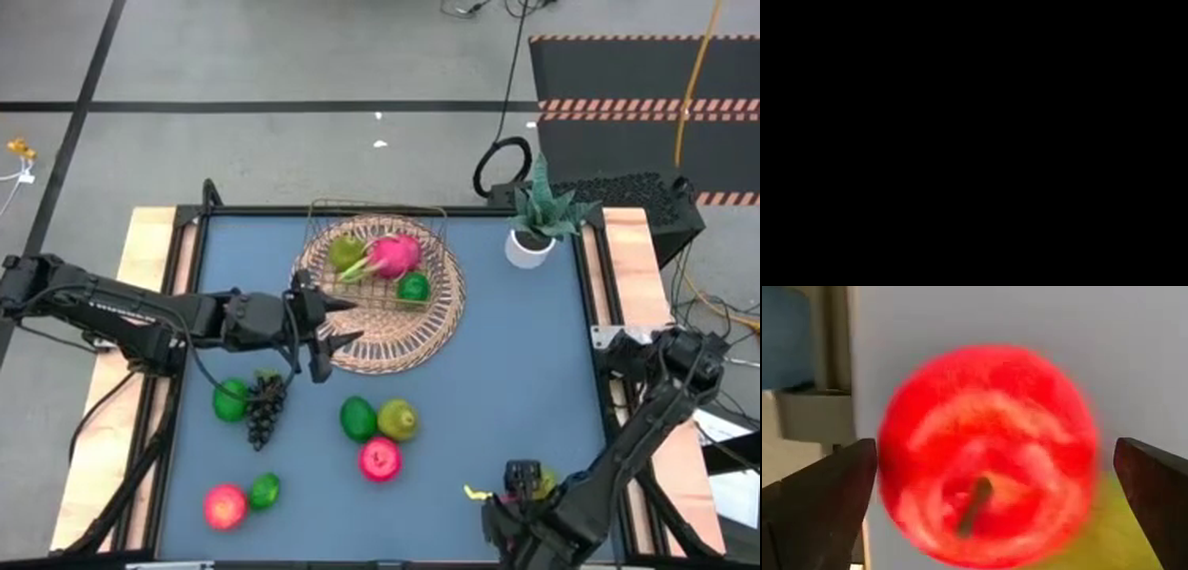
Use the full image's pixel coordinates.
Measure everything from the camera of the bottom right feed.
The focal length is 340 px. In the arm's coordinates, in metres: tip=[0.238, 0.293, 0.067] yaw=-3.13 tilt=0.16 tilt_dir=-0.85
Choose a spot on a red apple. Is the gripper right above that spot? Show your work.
Red apple: pixel (982, 427)
Spot straight below the gripper: (994, 449)
Gap right in the image ≈ -0.003 m
Gap up in the image ≈ 0.011 m
Image right, in the arm's axes = (cos(yaw), sin(yaw)) = (cos(-3.13), sin(-3.13)) = (-1.000, -0.012)
Image up, in the arm's axes = (-sin(yaw), cos(yaw)) = (0.012, -1.000)
Move = gap right × image right + gap up × image up = -0.003 × (-1.000, -0.012) + 0.011 × (0.012, -1.000) = (0.003, -0.011) m
Target = tip + move = (0.238, 0.293) + (0.003, -0.011) = (0.241, 0.282) m
Distance to move = √(0.003² + (-0.011)²) = 0.011 m
Lined up (within 0.02 m)? 0.011 < 0.02, so yes
